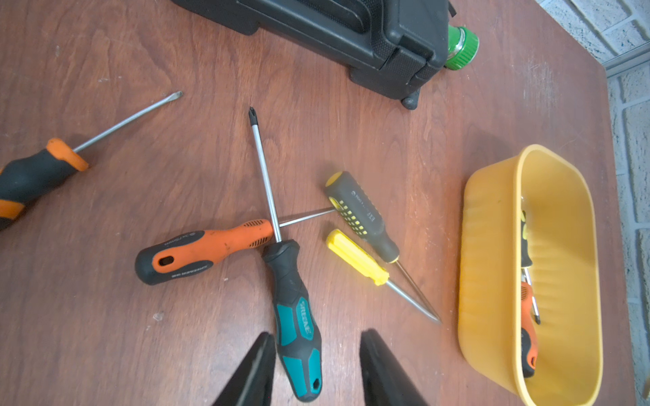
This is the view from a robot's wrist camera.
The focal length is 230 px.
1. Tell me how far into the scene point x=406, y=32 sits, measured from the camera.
About 180 millimetres
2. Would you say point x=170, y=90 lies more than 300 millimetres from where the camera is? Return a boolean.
False
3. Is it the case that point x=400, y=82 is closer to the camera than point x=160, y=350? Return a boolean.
False
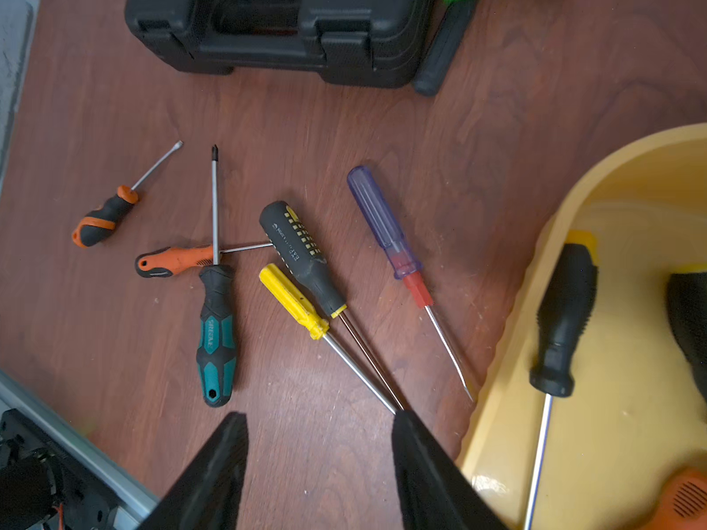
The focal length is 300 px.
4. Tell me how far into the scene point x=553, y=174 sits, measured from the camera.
About 203 millimetres
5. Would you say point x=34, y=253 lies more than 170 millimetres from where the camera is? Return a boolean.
True
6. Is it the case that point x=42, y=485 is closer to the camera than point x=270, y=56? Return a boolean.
False
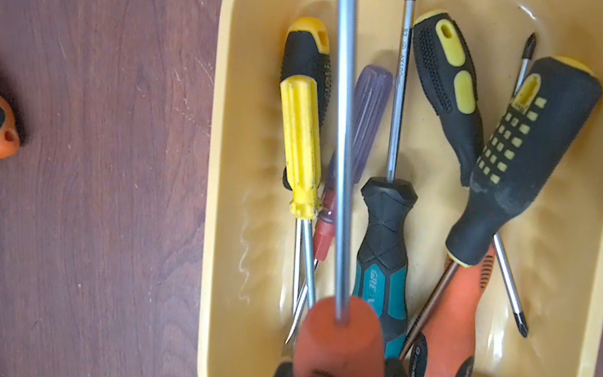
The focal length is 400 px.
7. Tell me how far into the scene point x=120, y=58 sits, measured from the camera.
About 267 millimetres
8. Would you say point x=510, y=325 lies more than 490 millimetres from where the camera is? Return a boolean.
False
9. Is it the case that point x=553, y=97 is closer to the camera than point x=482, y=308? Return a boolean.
True
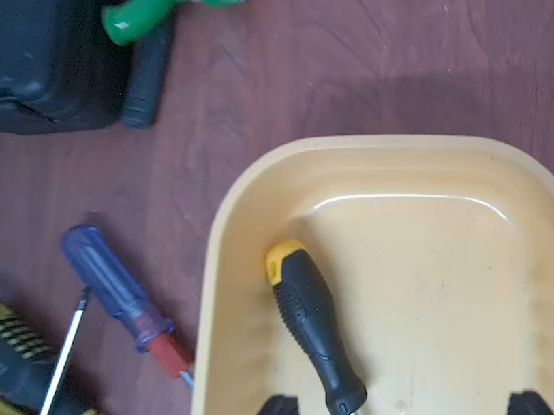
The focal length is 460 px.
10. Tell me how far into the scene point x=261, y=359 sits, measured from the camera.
About 258 millimetres
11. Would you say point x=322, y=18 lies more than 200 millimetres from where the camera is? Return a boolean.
True
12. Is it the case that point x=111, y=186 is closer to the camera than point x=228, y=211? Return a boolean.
False
